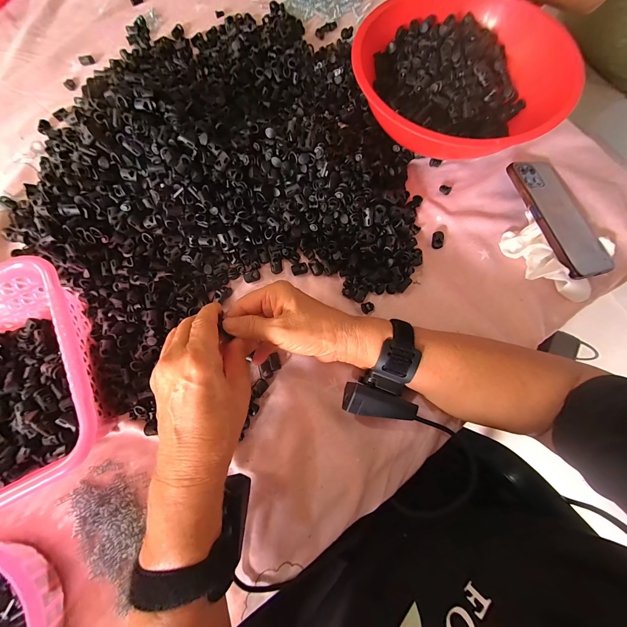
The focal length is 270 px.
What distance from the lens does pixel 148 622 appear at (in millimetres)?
173

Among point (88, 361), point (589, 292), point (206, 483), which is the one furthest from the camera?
point (589, 292)

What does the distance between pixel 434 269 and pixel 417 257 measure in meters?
0.03

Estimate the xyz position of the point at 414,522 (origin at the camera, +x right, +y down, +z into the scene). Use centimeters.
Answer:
(10.7, 22.1, 28.9)

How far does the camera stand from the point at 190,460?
19.4 cm

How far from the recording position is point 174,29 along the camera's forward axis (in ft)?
1.46

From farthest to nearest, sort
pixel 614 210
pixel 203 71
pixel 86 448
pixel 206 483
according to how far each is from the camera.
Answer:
pixel 203 71, pixel 614 210, pixel 86 448, pixel 206 483

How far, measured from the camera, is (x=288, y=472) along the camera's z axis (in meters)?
0.28

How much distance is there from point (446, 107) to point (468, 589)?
46.8 centimetres

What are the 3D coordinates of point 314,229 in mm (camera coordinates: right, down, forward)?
(1, -101, 327)

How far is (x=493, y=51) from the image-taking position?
13.41 inches

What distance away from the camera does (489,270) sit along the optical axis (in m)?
0.34

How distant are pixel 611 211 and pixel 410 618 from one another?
0.50m

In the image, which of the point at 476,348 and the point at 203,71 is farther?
the point at 203,71

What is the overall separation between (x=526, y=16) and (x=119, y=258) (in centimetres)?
58.5

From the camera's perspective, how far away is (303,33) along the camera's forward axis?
0.44m

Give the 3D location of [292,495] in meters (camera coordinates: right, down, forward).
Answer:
(-0.022, 0.186, 0.280)

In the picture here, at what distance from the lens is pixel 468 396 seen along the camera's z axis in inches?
10.14

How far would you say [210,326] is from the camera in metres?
0.23

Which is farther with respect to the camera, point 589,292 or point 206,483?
point 589,292

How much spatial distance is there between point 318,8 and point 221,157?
1.232ft

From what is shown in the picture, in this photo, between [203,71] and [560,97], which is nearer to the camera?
[560,97]

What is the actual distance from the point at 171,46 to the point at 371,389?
22.84 inches
